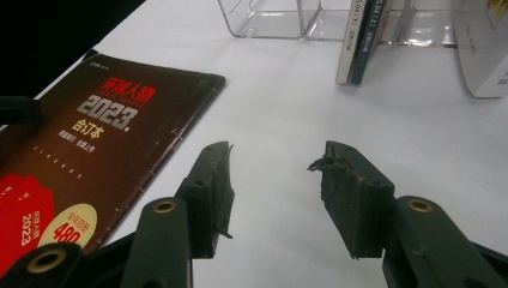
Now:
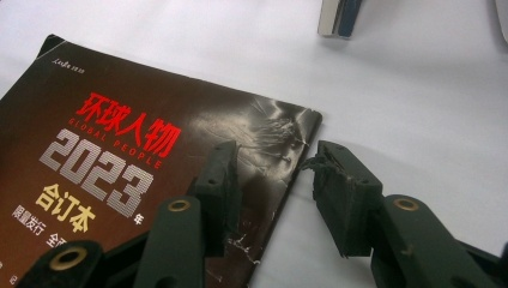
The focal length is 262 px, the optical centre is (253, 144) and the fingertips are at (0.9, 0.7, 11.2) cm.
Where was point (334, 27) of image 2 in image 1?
[348, 77]
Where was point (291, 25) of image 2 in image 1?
[315, 77]
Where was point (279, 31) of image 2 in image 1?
[306, 81]
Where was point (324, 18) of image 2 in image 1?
[340, 72]
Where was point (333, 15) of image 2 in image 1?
[347, 69]
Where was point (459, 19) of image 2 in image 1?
[437, 75]
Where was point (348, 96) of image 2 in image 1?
[358, 125]
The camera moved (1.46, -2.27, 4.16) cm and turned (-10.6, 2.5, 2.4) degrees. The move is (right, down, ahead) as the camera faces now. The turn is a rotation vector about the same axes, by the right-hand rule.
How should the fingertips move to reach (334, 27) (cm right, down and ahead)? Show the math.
Same point in image 1: (348, 77)
Lens distortion: small
Corrected for the turn = (348, 77) rotated by (10.6, -2.5, -2.4) degrees = (337, 20)
Disparity in y = 20 - 27 = -7 px, too small to triangulate
Depth ≈ 12.9 cm
Right of the camera = (x - centre x) · depth / focal length = (334 - 253) · 12.9 / 262 = 4.0 cm
Down from the camera = (y - centre y) · depth / focal length = (27 - 144) · 12.9 / 262 = -5.8 cm
Offset = (right, down, depth) - fingertips = (4.0, -5.8, 12.9) - (0.9, 0.7, 11.2) = (3.1, -6.5, 1.7) cm
Between the fingers? no
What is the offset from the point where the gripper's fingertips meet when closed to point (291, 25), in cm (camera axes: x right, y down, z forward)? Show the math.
Same point in image 1: (315, 77)
Lens distortion: small
Corrected for the turn = (315, 77) rotated by (10.6, -2.5, -2.4) degrees = (303, 21)
Disparity in x = 303 - 291 = 12 px
Pixels from centre = 303 - 253 = 50 px
Depth = (focal length · move right - pixels from centre · move ahead) / disparity = (262 · 1.46 - 50 · 4.16) / 12 = (382.52 - 208) / 12 = 174.52 / 12 = 14.5 cm
Right of the camera = (x - centre x) · depth / focal length = (291 - 253) · 14.5 / 262 = 2.1 cm
Down from the camera = (y - centre y) · depth / focal length = (25 - 144) · 14.5 / 262 = -6.6 cm
Offset = (right, down, depth) - fingertips = (2.1, -6.6, 14.5) - (0.9, 0.7, 11.2) = (1.2, -7.3, 3.3) cm
Between the fingers? no
